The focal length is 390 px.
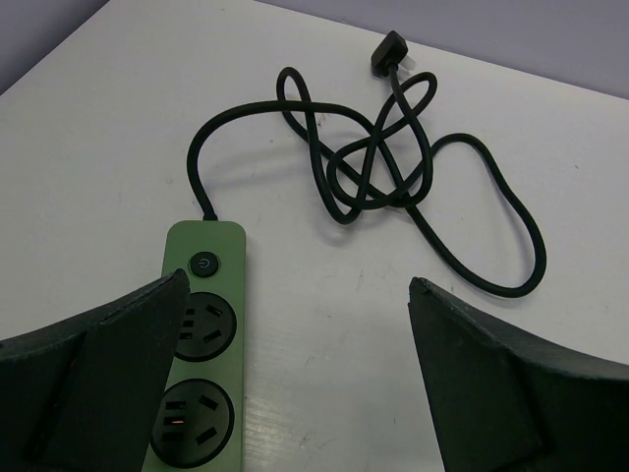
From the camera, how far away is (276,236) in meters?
0.266

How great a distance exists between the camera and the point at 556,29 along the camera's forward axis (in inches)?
15.48

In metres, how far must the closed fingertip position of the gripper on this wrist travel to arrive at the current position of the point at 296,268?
0.105

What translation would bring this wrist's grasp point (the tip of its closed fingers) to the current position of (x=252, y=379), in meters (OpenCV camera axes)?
(-0.028, 0.060, 0.062)

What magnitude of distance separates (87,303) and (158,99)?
0.186 metres

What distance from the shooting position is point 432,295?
0.120m

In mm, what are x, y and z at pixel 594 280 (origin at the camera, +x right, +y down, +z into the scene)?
(210, 32, 285)

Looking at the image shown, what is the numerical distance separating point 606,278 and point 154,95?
1.279 feet

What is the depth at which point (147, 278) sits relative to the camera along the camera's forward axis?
0.235 metres

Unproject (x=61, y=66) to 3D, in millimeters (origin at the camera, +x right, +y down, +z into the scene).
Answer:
(-218, -149, 330)

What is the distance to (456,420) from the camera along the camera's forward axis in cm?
9.9

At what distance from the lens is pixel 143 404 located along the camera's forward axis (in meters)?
0.113

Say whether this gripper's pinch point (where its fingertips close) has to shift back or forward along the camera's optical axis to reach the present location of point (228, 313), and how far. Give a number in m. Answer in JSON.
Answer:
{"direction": "forward", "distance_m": 0.050}

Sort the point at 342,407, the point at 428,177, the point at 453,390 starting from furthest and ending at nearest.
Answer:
the point at 428,177 → the point at 342,407 → the point at 453,390

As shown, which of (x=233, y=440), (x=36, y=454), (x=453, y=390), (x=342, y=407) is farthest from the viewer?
(x=342, y=407)

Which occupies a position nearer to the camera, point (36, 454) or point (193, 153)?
point (36, 454)

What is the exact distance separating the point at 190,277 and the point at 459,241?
193 mm

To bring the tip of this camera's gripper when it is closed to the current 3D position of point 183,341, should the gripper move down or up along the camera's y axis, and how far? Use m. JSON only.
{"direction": "down", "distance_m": 0.033}

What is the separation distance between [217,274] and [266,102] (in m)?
0.109

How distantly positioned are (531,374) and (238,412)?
14.3 centimetres

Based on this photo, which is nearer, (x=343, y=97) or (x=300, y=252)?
(x=300, y=252)

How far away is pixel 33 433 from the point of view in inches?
2.72

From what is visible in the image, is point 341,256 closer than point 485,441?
No

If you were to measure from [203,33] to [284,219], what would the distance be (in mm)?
242

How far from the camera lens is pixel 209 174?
28.8 cm

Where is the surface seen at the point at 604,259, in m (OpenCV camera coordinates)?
(0.229, 0.016, 0.298)

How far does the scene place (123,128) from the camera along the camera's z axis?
0.300m
